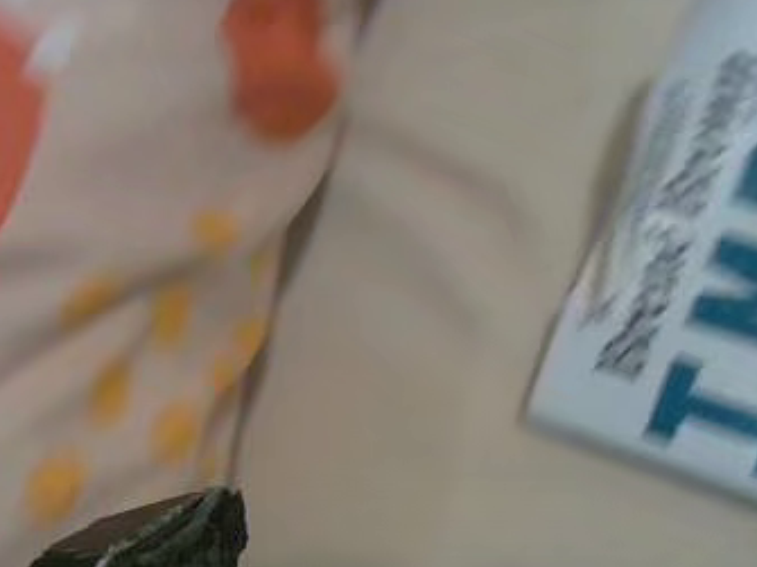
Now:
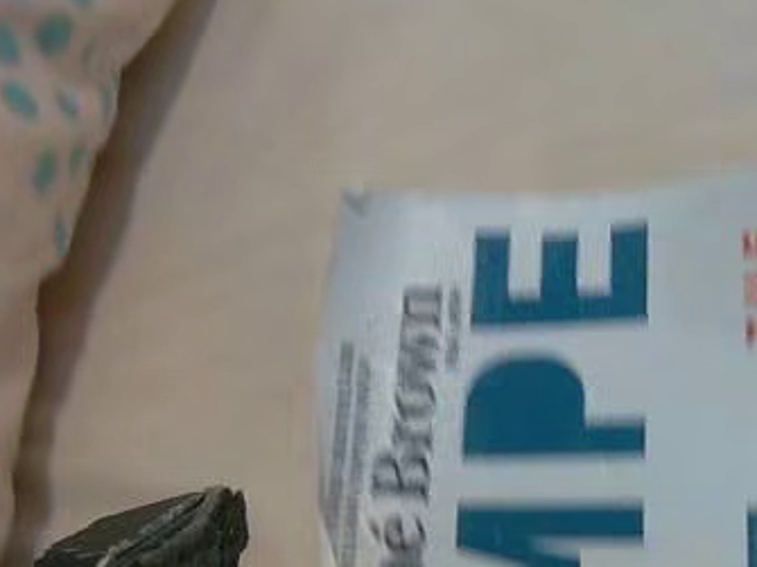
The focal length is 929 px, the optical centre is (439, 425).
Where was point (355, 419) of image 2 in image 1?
[664, 144]
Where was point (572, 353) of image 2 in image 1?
out of view
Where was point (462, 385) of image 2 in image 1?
[747, 143]
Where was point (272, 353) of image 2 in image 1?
[572, 66]
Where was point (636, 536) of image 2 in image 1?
out of view
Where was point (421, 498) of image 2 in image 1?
[694, 219]
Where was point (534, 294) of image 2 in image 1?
out of view
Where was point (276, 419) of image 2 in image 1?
[569, 123]
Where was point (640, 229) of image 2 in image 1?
out of view
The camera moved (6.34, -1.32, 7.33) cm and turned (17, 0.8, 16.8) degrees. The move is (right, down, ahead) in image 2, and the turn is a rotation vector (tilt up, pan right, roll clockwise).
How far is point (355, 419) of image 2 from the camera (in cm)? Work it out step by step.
Same point in image 1: (664, 144)
Lens distortion: small
With the camera's turn undone = (664, 144) rotated by (-17, -0.8, -16.8) degrees = (592, 377)
Disparity in x = 592 - 355 = 237 px
Pixels from centre = 592 - 439 = 153 px
Depth = (focal length · move right - pixels from centre · move ahead) / disparity = (929 · 6.34 - 153 · 7.33) / 237 = (5889.86 - 1121.49) / 237 = 4768.37 / 237 = 20.1 cm
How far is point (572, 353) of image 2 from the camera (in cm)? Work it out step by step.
Same point in image 1: out of view, so can't triangulate
Estimated depth ≈ 19.8 cm
